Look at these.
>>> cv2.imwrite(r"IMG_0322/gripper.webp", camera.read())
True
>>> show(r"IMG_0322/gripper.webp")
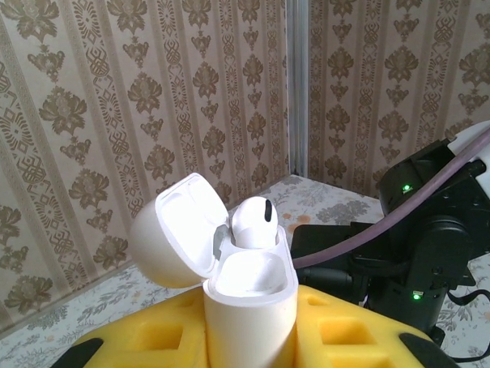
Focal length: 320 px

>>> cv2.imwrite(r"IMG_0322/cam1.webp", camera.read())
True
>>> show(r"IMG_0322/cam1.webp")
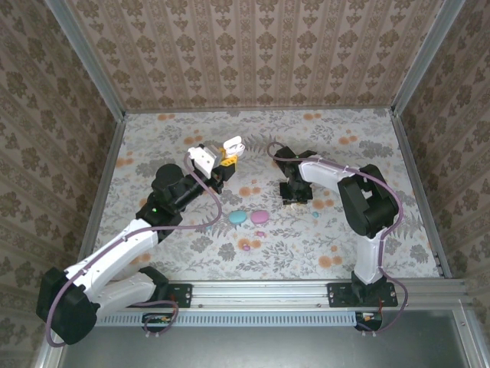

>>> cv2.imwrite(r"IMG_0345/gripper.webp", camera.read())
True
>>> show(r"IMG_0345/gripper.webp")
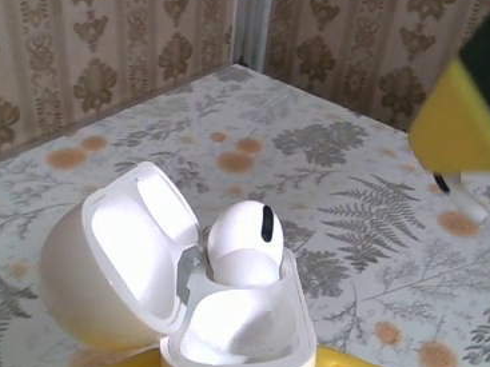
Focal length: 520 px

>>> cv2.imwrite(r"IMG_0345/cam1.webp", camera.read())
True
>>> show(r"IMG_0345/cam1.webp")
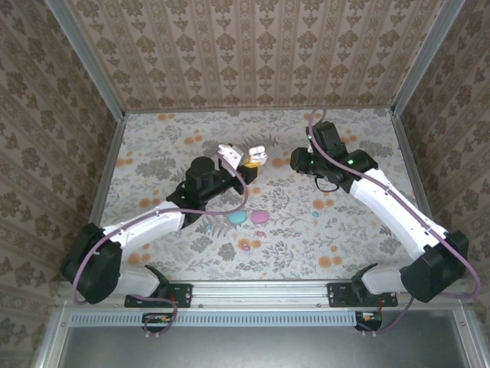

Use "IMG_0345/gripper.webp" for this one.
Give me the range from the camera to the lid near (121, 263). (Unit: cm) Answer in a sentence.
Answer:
I'd estimate 7 centimeters.
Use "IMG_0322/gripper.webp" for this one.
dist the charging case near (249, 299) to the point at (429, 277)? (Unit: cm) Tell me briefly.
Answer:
About 20 centimeters apart.
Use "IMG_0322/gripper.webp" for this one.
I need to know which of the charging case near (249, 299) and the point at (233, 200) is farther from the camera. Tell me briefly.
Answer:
The point at (233, 200), I'd say.
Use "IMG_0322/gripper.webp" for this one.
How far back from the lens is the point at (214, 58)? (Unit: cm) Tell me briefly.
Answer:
66 centimeters, roughly.
